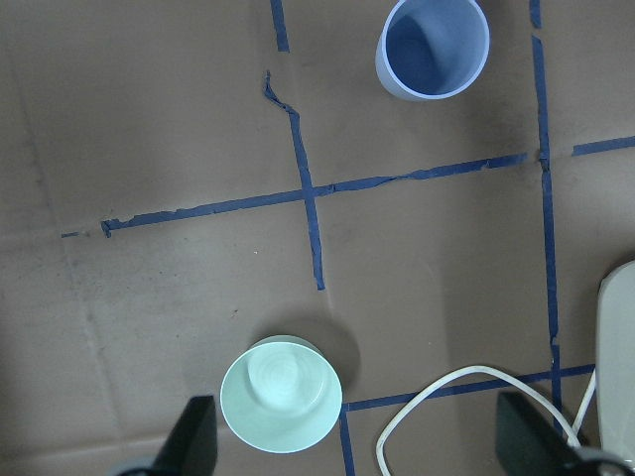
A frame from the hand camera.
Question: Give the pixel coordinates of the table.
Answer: x=358, y=440

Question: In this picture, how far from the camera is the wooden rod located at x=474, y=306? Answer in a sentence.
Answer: I can't find the wooden rod in this picture.

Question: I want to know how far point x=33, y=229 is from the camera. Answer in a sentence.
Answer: The depth is 455 millimeters.

